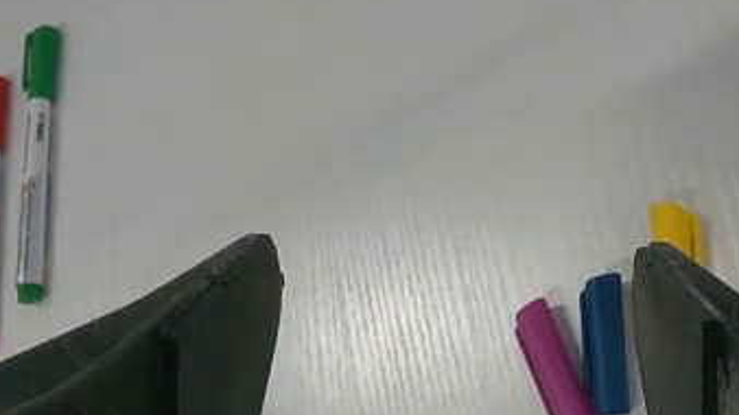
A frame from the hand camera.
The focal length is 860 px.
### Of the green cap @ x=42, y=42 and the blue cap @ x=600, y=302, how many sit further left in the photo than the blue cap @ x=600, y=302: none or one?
one

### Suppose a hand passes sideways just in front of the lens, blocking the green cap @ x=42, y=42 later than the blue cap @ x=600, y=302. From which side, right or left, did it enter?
right

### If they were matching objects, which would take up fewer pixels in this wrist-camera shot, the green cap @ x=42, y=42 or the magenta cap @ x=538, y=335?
the green cap

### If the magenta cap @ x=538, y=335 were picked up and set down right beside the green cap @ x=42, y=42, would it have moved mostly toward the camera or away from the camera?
away from the camera

